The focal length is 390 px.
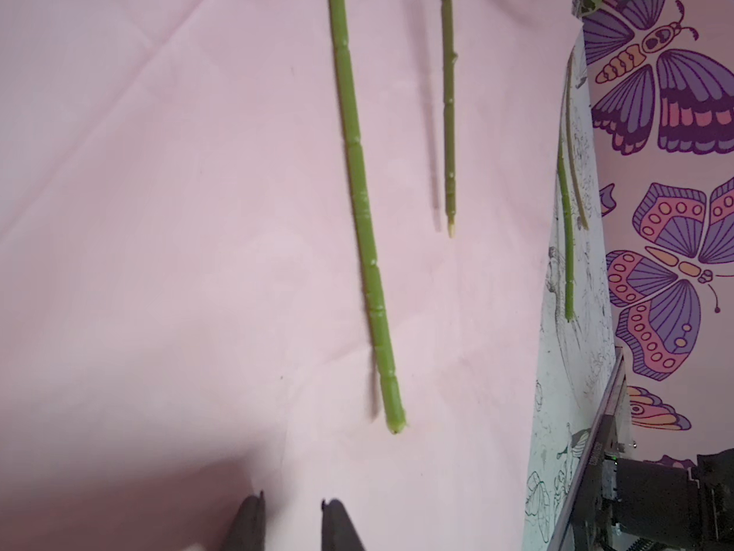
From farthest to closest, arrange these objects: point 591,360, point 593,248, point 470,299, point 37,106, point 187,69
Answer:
point 593,248
point 591,360
point 470,299
point 187,69
point 37,106

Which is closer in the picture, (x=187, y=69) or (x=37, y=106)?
(x=37, y=106)

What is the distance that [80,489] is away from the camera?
0.199ft

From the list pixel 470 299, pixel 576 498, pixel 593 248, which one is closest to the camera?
pixel 470 299

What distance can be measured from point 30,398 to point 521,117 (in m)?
0.306

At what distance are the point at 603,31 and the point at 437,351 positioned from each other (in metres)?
0.663

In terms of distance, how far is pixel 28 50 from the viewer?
5.9 centimetres

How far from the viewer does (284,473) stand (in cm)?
9.9

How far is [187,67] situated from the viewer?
8.4 cm

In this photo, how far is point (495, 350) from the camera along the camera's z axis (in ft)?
0.733

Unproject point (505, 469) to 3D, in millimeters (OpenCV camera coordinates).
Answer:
(72, 99, 228)

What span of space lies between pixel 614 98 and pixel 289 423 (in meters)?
0.713

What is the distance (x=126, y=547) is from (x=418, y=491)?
0.351 ft

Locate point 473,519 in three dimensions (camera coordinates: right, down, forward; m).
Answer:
(0.045, 0.101, 0.183)

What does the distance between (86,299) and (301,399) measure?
60 millimetres

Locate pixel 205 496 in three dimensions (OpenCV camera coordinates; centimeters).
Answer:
(-3.6, 4.6, 8.1)

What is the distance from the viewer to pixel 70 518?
59 mm

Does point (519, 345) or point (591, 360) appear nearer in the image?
point (519, 345)

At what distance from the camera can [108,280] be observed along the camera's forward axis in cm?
6.6

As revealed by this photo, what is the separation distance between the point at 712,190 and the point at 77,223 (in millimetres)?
745

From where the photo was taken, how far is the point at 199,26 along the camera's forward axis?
0.286 feet

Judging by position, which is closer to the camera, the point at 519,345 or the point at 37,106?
the point at 37,106

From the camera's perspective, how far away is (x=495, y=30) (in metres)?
0.259
